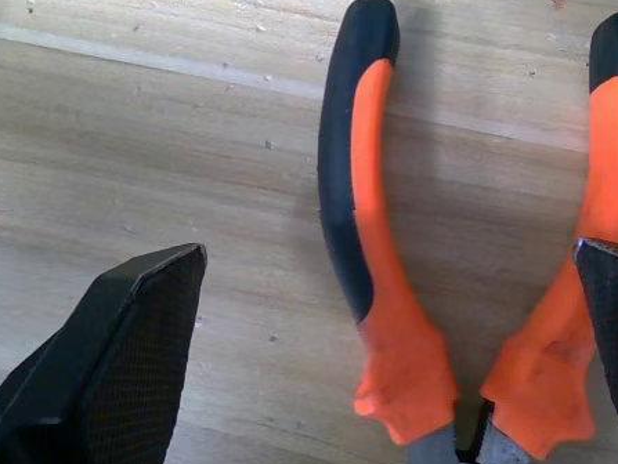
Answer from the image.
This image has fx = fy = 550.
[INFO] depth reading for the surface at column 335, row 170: 4.3 inches.
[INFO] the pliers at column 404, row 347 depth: 4.1 inches.
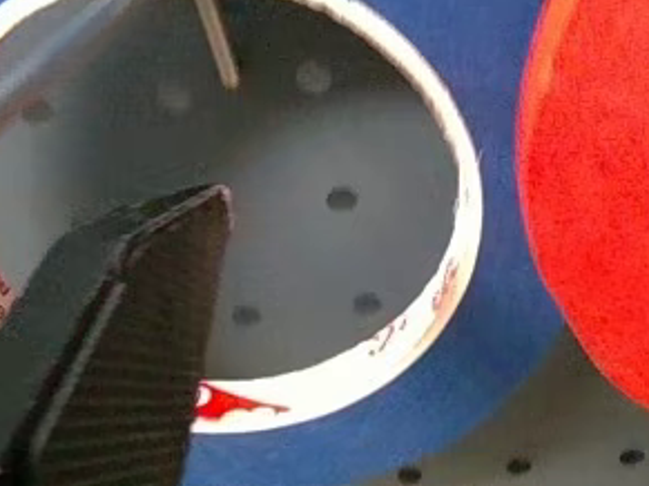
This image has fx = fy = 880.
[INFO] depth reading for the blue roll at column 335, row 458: 6.2 inches.
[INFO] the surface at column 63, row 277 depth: 3.0 inches.
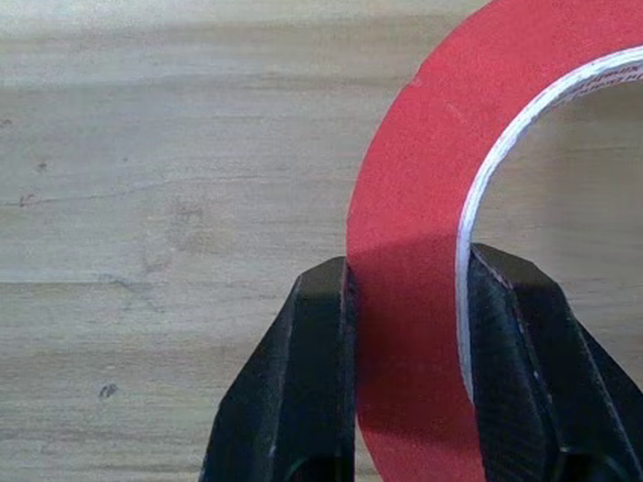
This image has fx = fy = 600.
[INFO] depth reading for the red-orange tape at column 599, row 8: 3.7 inches.
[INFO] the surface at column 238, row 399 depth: 2.7 inches.
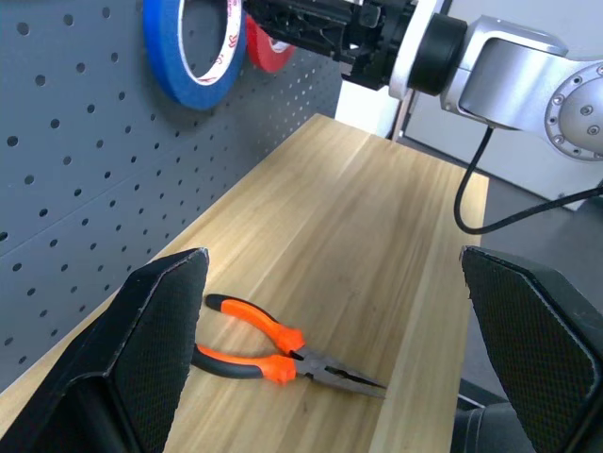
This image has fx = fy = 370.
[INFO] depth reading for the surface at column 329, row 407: 11.2 inches.
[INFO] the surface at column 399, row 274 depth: 15.6 inches.
